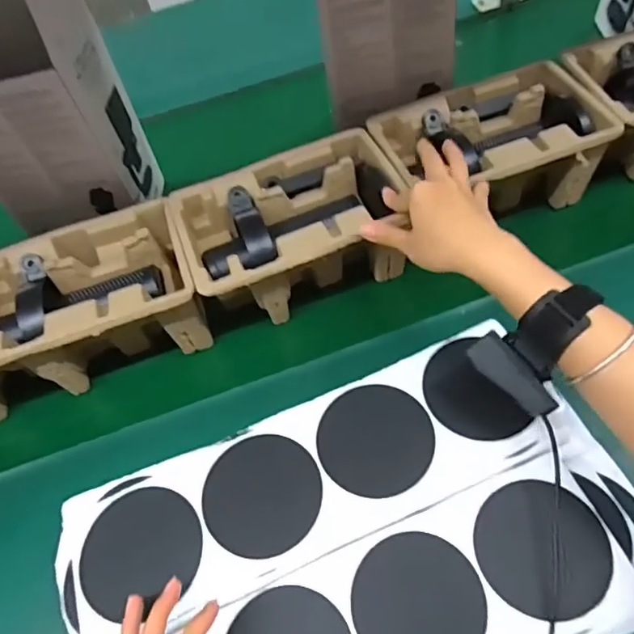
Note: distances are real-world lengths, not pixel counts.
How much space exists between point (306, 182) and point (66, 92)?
0.250 m

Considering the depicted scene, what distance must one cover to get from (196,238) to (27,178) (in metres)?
0.205

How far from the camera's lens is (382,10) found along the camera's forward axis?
0.553 m

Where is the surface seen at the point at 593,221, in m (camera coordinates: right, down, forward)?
(0.343, -0.119, 0.653)

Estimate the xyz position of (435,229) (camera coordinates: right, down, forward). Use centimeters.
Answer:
(9.6, -7.1, 42.6)

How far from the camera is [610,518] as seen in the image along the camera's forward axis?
398 mm

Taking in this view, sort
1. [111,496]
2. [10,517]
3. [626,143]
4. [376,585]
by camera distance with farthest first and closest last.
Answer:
[626,143], [10,517], [111,496], [376,585]

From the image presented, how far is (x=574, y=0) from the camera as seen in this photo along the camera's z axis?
828mm

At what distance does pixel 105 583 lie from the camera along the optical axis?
390 millimetres

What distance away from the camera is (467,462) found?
16.73 inches

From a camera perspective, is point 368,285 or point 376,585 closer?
point 376,585

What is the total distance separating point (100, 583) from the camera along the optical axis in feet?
1.284

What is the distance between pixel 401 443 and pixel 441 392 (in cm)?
5.6

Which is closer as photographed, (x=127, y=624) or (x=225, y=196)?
(x=127, y=624)

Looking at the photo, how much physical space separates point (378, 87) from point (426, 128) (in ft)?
0.285

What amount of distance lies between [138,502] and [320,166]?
378 mm

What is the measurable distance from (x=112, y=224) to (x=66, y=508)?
283 mm

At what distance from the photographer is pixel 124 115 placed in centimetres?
61.8

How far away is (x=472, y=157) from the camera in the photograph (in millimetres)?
540

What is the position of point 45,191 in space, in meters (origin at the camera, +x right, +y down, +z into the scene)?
(-0.316, -0.147, 0.616)

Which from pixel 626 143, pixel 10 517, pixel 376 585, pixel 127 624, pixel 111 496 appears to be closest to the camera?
pixel 127 624

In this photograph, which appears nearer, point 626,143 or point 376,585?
point 376,585

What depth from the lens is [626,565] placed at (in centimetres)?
37.8
